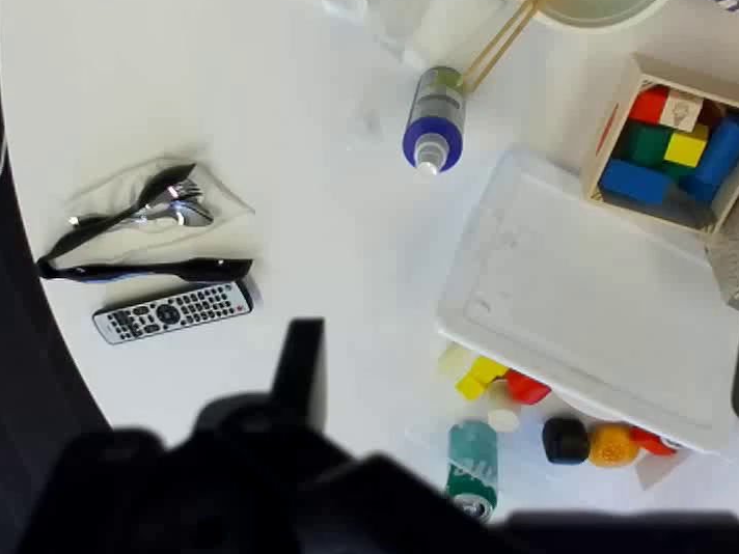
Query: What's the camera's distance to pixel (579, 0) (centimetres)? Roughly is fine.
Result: 66
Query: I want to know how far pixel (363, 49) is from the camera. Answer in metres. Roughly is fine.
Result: 0.74
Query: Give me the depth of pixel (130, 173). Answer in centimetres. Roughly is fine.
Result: 86
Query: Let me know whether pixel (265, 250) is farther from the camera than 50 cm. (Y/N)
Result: Y
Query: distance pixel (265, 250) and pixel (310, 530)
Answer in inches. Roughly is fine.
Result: 32
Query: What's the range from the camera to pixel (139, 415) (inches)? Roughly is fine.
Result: 42
